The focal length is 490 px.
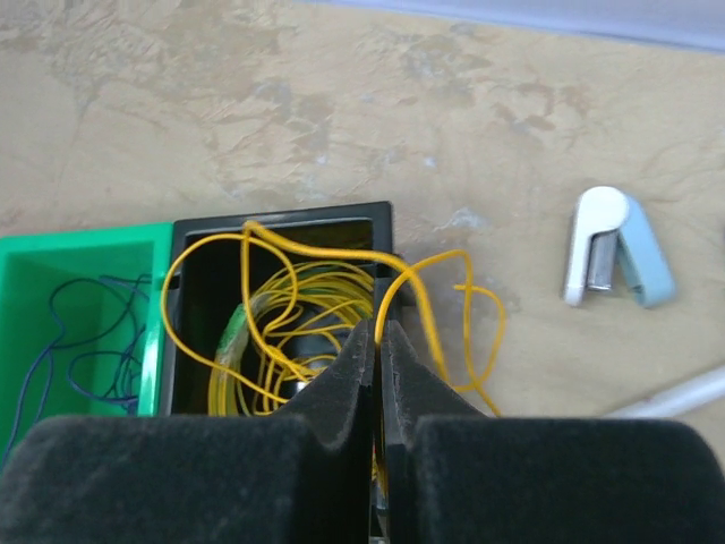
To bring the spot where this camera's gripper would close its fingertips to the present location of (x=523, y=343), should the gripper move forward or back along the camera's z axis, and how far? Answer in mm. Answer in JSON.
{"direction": "forward", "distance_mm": 131}

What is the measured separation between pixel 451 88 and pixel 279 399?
230 millimetres

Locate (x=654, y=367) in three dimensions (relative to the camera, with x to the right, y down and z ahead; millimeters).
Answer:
(159, 52, 259)

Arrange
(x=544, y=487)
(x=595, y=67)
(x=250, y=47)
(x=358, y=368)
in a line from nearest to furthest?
1. (x=544, y=487)
2. (x=358, y=368)
3. (x=595, y=67)
4. (x=250, y=47)

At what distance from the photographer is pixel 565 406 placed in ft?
0.88

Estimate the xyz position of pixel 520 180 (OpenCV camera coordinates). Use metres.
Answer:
(0.099, -0.057, 0.305)

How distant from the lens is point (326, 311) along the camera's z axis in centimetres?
29.9

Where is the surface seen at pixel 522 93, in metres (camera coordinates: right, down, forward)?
(0.105, -0.117, 0.319)

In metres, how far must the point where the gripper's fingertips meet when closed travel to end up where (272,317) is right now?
0.16

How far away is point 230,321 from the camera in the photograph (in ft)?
0.92

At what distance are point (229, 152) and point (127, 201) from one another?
8.9 centimetres

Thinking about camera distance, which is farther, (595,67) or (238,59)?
(238,59)

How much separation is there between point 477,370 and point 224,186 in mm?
220

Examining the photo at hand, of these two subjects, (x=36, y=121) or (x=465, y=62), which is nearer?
(x=465, y=62)

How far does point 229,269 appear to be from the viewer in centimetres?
29.1

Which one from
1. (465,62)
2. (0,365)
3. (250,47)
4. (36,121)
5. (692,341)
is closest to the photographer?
(692,341)

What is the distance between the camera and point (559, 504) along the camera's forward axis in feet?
0.10

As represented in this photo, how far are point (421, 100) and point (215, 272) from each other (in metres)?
0.18

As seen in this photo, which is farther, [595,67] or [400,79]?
[400,79]

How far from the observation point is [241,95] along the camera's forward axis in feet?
1.24

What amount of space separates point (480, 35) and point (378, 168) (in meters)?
0.12

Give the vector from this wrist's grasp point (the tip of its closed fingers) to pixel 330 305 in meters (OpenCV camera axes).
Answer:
(-0.024, 0.003, 0.149)

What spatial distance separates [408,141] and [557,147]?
0.10 metres

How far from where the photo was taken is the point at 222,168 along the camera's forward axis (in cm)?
36.7

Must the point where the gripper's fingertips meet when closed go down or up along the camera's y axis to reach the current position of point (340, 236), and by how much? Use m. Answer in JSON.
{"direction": "up", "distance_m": 0.036}

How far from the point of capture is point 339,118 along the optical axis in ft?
1.15

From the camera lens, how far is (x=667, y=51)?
30.0 centimetres
